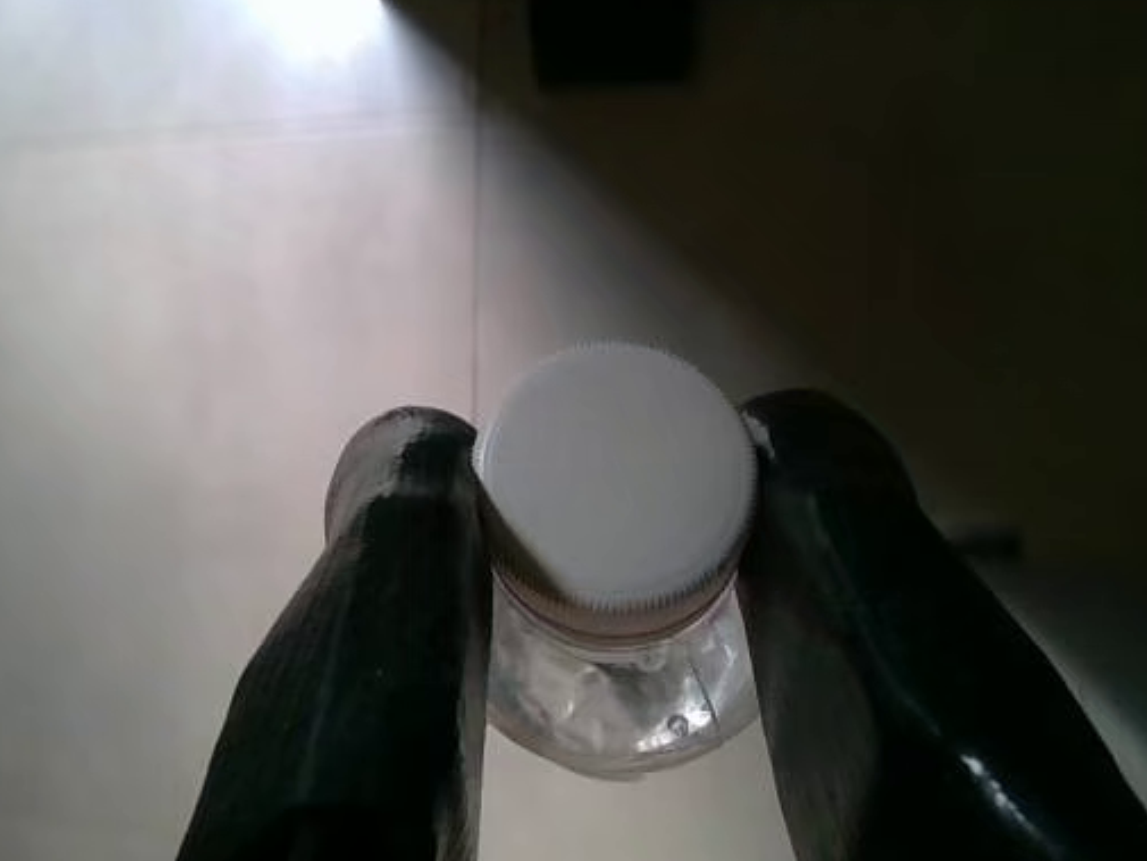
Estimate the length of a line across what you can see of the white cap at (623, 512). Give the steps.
Actual size ≈ 2.9 cm
Edge pixels: (593, 347), (646, 637)
Size in pixels = sqrt((646 - 593)^2 + (637 - 347)^2) = 295 px
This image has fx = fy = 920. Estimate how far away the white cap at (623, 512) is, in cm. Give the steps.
Distance = focal length * actual size / size in pixels = 920 * 2.9 / 295 = 9.0 cm
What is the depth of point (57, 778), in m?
0.79
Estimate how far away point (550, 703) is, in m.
0.11
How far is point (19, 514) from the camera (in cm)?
79.6
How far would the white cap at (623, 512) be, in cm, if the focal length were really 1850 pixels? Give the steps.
Distance = focal length * actual size / size in pixels = 1850 * 2.9 / 295 = 18.2 cm
